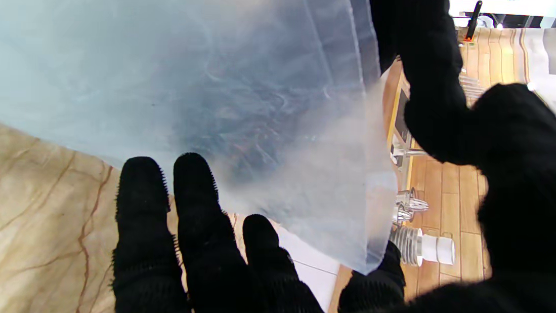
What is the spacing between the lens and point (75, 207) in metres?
0.152

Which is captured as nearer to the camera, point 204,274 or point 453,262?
point 204,274

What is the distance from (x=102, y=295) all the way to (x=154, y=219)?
0.126m

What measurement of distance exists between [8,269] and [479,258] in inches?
19.96

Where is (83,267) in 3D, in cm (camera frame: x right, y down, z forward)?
(-11.5, 6.5, 16.5)

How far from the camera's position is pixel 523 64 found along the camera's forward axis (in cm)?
70.9

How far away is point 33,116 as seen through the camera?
123 mm

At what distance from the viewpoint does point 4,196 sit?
122 millimetres

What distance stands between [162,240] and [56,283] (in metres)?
0.107

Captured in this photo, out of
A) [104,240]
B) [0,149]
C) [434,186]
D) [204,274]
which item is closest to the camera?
[204,274]

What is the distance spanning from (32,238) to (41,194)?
2.2 centimetres

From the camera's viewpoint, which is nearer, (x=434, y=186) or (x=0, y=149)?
(x=0, y=149)

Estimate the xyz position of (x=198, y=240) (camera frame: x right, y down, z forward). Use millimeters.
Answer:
(-27, 29, 95)

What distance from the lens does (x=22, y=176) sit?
127 millimetres

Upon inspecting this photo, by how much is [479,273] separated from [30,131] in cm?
50.4

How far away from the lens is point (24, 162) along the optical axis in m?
0.126

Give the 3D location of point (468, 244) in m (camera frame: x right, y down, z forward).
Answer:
(0.292, 0.135, 0.415)

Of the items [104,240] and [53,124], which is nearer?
[53,124]

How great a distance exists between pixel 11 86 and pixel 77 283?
4.50 inches

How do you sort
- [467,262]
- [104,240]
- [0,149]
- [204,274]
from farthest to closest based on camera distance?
[467,262], [104,240], [0,149], [204,274]

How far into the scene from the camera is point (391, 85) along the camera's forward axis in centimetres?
75.0

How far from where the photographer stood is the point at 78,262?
161mm

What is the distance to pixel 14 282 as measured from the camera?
0.438ft
